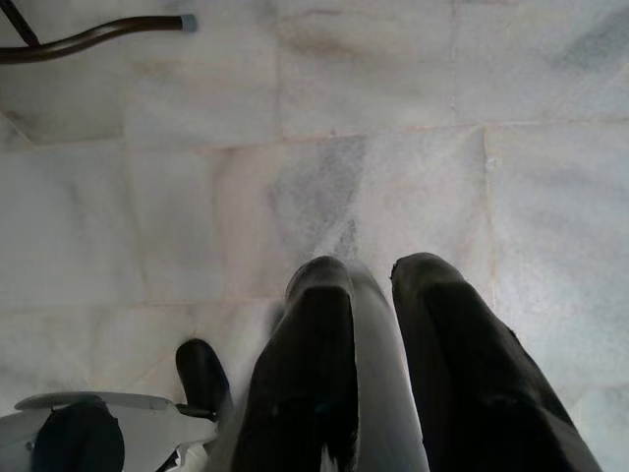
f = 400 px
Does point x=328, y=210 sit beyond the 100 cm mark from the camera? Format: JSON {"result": false}
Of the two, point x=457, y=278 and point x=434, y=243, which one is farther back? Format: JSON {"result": "point x=434, y=243"}
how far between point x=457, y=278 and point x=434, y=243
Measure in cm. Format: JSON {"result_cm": 58.0}
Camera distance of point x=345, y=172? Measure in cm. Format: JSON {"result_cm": 64.7}
